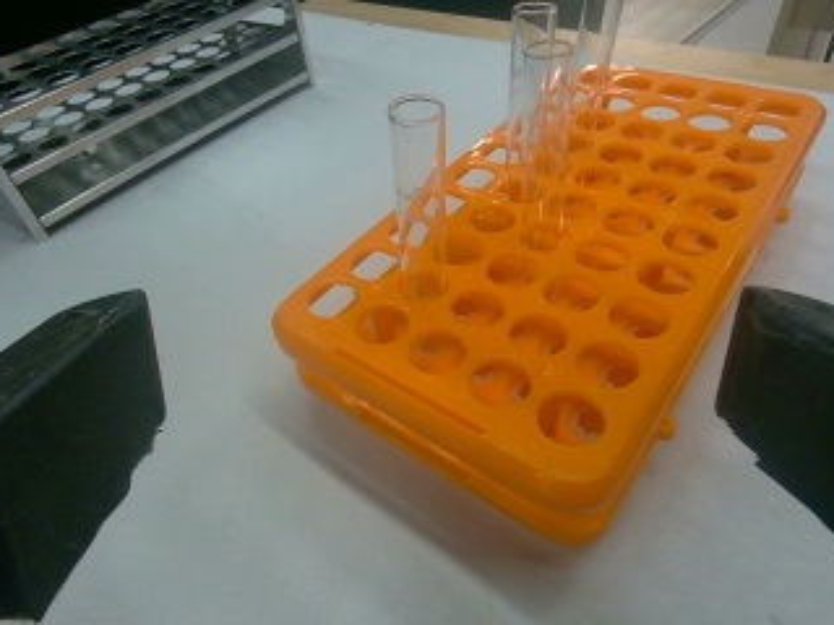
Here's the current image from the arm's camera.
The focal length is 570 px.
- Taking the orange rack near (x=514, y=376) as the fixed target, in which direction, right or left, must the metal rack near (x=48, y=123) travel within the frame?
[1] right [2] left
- 1
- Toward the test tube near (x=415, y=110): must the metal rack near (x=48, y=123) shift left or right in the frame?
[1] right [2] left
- 1
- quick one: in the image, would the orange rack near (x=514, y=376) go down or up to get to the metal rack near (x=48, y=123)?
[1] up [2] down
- 1
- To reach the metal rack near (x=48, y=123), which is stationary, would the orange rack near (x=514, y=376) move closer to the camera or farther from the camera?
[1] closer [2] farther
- 2
